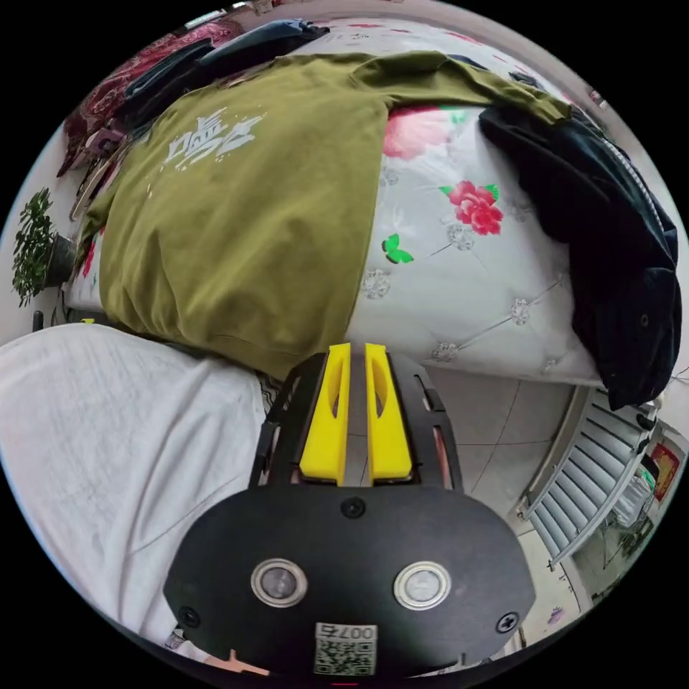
1. How far away from the viewer does pixel (347, 255) sit in meters?
0.208 m.
2. camera to pixel (293, 298) distance pls
In meters, please.
0.227 m.
3. In three-dimensional space, how far apart are pixel (375, 230) and pixel (364, 333) in meters?
0.125 m.
4. Roughly how far is pixel (478, 306) from pixel (308, 313) in the actual scene in meters?
0.207 m.
5. what is distance of pixel (375, 230) to the camera
In meters, please.
0.212 m.
6. Give the depth of pixel (176, 291) relative to the camera. In meters, please.
0.222 m.
